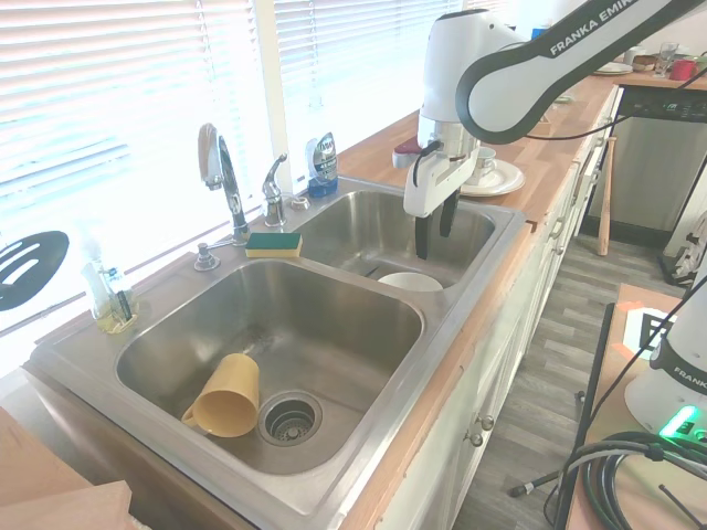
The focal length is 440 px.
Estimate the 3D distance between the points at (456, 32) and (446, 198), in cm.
27.1
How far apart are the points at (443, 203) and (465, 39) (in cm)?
27.6
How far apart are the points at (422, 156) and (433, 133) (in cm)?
5.0
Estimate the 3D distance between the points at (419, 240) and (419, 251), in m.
0.024
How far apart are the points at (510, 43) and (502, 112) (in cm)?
13.0
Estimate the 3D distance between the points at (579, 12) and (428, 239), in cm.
35.4
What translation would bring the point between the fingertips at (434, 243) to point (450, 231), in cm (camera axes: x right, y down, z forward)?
3.1, -2.2, 1.8
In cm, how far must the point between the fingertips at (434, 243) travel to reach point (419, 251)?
4.9
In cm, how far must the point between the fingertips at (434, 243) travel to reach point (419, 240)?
6.1
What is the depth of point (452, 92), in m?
0.583
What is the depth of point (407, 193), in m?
0.627
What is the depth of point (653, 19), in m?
0.410
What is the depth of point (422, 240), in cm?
70.7
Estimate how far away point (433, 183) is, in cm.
62.2
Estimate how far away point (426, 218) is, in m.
0.672
